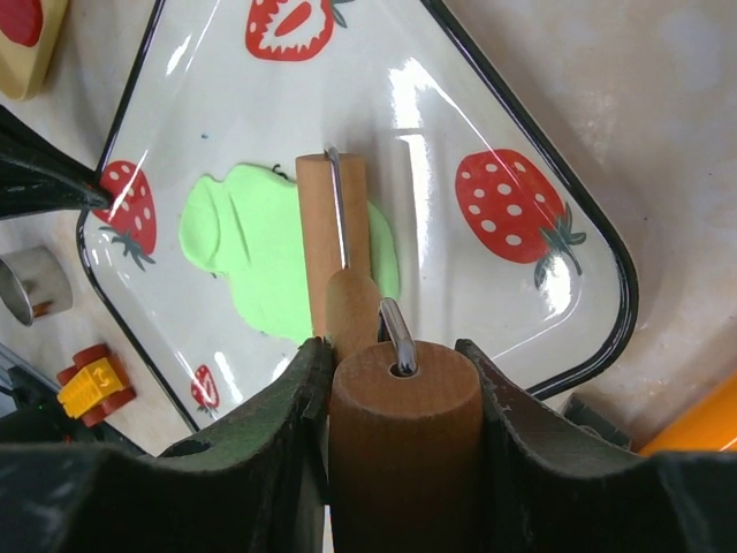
Input: So how far away from us is the spot at pixel 560,55 in this picture?
Output: Approx. 17.3 cm
Input: What is the distance between the camera and the spot at pixel 187,364?
Output: Approx. 40.7 cm
Input: What is the depth value of the spot at pixel 409,153?
Output: Approx. 22.1 cm
Input: Measured from the camera, is the spot at pixel 580,192 farther than the spot at pixel 515,335? Yes or no?
Output: No
Input: what depth is the spot at pixel 230,136 at
Output: Approx. 28.6 cm
Input: More than 7 cm between the camera and the spot at pixel 602,168? Yes or no?
Output: Yes
Input: Tell me the distance between the spot at pixel 515,335 and the spot at pixel 602,168.
Output: Approx. 8.2 cm
